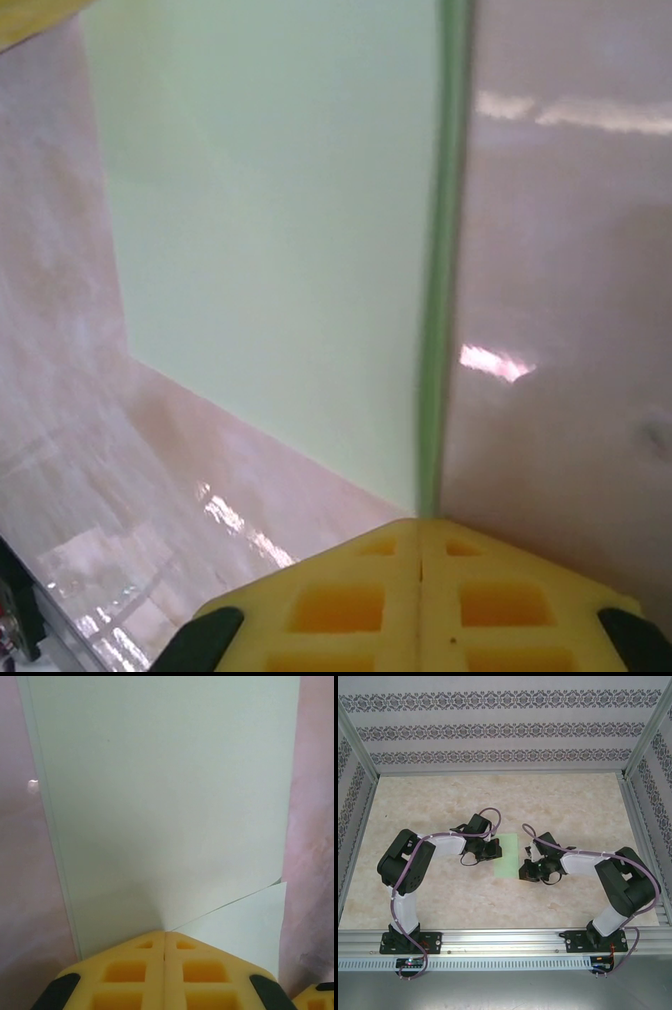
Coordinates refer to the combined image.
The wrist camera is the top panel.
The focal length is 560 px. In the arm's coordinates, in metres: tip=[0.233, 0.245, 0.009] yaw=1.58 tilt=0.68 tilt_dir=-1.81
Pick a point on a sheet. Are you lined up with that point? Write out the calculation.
Sheet: at (279, 215)
Going straight down, the gripper lands at: (427, 545)
Error right in the image ≈ -0.030 m
Error up in the image ≈ 0.052 m
Image right, in the arm's axes = (cos(yaw), sin(yaw)) = (cos(1.58), sin(1.58)) = (-0.009, 1.000)
Image up, in the arm's axes = (-sin(yaw), cos(yaw)) = (-1.000, -0.009)
Move = error right · image right + error up · image up = -0.030 · (-0.009, 1.000) + 0.052 · (-1.000, -0.009) = (-0.052, -0.030) m
Target = tip + move = (0.233, 0.245) + (-0.052, -0.030) = (0.181, 0.215) m
Distance to move = √((-0.052)² + (-0.030)²) = 0.060 m
Lined up (within 0.02 m)? 0.060 ≥ 0.02, so no
